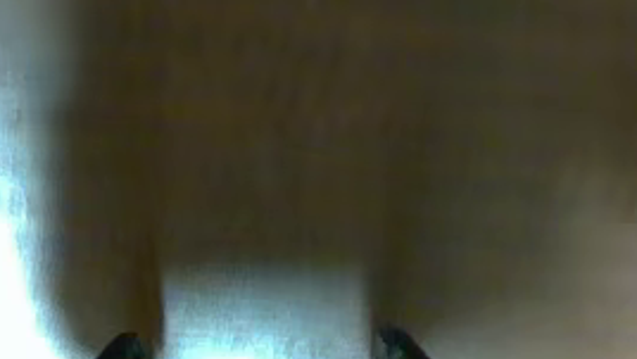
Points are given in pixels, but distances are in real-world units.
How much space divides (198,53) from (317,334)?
0.130 ft

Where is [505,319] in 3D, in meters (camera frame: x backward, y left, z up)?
(-0.104, -0.024, -0.018)

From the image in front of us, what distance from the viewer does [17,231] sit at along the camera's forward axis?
0.094m

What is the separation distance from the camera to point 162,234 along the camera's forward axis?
0.096 metres

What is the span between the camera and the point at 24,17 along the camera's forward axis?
3.39 inches

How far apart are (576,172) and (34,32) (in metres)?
0.068

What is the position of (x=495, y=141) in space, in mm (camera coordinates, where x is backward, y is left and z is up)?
(-97, -21, 5)

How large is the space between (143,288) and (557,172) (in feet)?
0.176

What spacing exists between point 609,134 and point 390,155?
1.06 inches

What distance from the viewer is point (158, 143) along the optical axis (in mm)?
92

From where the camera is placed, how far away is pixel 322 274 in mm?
100

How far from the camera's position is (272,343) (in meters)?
0.102

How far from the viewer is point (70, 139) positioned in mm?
91

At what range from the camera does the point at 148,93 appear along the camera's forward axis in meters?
0.090

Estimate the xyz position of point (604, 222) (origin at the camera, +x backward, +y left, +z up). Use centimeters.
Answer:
(-10.1, -3.6, -0.5)

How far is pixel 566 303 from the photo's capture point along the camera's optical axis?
0.105 meters

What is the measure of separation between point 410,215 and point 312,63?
0.075 ft

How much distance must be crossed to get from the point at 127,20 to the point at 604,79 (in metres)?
0.058
